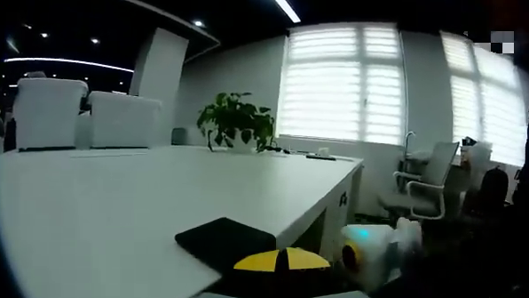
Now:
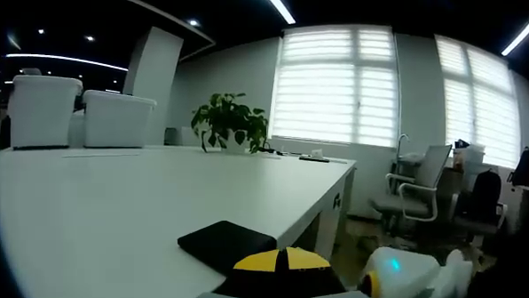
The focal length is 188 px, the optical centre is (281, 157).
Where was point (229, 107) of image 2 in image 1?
[235, 106]
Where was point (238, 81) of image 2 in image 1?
[244, 80]
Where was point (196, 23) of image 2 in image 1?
[201, 24]
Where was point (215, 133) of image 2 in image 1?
[221, 133]
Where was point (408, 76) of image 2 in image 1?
[415, 73]
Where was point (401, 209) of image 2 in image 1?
[409, 207]
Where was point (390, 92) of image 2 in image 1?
[396, 89]
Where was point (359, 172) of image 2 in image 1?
[367, 170]
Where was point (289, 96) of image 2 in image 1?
[296, 95]
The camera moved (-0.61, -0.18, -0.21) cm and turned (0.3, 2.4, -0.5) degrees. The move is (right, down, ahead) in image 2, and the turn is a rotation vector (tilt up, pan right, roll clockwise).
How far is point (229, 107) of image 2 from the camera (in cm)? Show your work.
Match in image 1: (235, 106)
Lens distortion: small
Corrected for the turn = (235, 106) rotated by (-0.3, -2.4, 0.5) degrees = (227, 106)
Shift in x = 227 − 229 = -2 px, too small to triangulate
Depth by eye ≈ 93.2 cm
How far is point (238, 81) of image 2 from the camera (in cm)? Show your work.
Match in image 1: (244, 80)
Lens distortion: too large to triangulate
Depth by eye ≈ 290.6 cm
